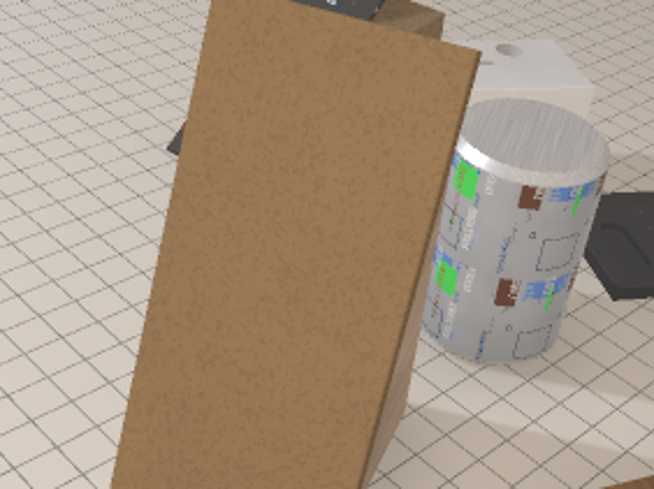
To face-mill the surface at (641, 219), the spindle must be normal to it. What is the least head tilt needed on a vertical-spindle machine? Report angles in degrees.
0°.
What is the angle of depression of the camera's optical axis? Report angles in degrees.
35°.
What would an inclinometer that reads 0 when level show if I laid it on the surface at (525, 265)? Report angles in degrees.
90°.
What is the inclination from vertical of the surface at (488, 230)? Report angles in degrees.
0°.
